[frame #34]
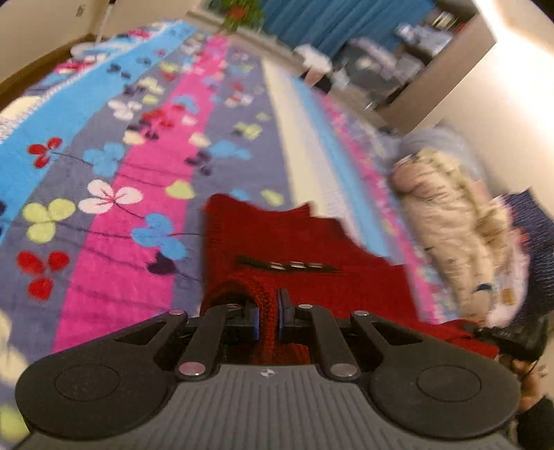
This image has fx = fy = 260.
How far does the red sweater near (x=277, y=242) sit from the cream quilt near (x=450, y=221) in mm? 797 mm
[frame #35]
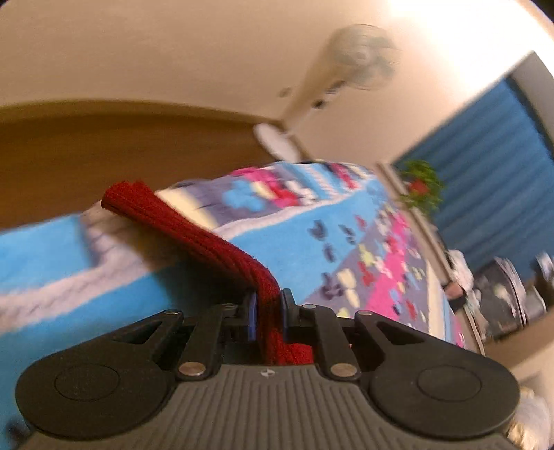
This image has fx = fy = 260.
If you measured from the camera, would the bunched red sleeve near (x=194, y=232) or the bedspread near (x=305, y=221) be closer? The bunched red sleeve
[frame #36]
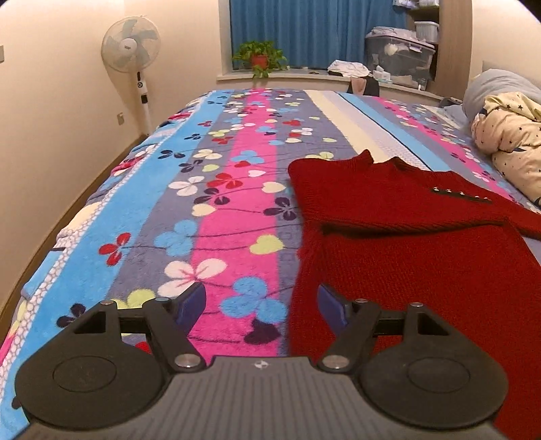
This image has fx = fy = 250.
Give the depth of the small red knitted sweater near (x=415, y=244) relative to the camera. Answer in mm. 310 mm
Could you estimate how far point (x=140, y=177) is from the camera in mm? 491 mm
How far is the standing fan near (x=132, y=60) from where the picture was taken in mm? 1282 mm
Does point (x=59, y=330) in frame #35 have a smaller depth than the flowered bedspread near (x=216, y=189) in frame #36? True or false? True
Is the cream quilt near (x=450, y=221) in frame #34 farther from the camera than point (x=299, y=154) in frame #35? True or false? False
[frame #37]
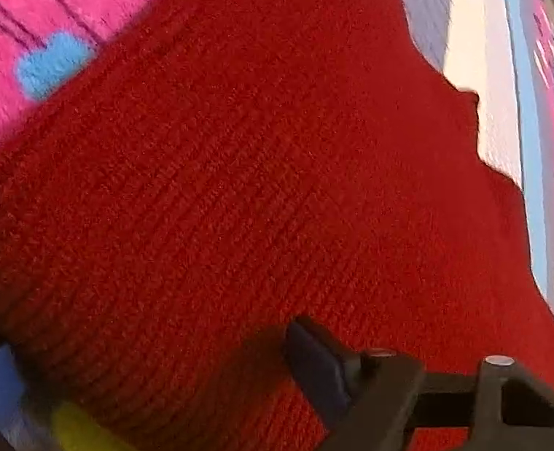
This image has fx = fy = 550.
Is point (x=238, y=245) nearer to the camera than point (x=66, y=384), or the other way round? Point (x=66, y=384)
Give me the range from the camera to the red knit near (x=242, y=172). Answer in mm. 172 mm
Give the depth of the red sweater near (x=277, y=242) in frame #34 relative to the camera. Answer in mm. 385 mm
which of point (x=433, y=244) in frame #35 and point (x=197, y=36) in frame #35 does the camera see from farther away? Point (x=433, y=244) in frame #35
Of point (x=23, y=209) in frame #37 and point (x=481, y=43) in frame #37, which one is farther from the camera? Point (x=481, y=43) in frame #37
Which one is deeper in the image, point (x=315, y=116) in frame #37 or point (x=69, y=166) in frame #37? Point (x=315, y=116) in frame #37
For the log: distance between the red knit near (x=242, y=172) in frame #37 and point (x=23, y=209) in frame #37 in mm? 72 mm
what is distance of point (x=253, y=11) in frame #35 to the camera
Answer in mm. 826 mm
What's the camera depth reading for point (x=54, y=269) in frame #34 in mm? 190 mm
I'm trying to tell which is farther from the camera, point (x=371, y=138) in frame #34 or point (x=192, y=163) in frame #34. Point (x=371, y=138) in frame #34
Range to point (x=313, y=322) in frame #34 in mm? 90 mm
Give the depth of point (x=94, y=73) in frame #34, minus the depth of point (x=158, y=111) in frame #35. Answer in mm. -700 mm
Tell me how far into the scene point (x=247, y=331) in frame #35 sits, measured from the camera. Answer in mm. 94 mm
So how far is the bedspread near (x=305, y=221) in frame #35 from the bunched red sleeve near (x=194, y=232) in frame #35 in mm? 286 mm
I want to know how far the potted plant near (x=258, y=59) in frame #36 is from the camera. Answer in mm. 1732 mm
